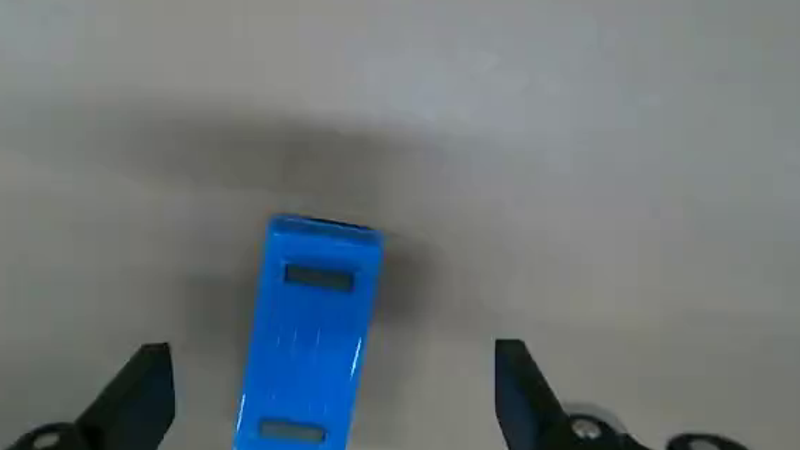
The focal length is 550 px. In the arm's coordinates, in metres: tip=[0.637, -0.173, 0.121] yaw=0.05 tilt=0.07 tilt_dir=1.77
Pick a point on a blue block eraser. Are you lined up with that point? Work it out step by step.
Blue block eraser: at (320, 264)
Going straight down, the gripper lands at: (351, 270)
Gap right in the picture ≈ -0.014 m
Gap up in the picture ≈ 0.004 m
Picture right, in the arm's axes = (cos(yaw), sin(yaw)) = (cos(0.05), sin(0.05)) = (0.999, 0.050)
Picture up, in the arm's axes = (-sin(yaw), cos(yaw)) = (-0.050, 0.999)
Move = gap right * picture right + gap up * picture up = -0.014 * (0.999, 0.050) + 0.004 * (-0.050, 0.999) = (-0.014, 0.003) m
Target = tip + move = (0.637, -0.173) + (-0.014, 0.003) = (0.623, -0.170) m
Length of the move = sqrt((-0.014)^2 + 0.003^2) = 0.014 m
Lined up (within 0.02 m)? 0.014 < 0.02, so yes
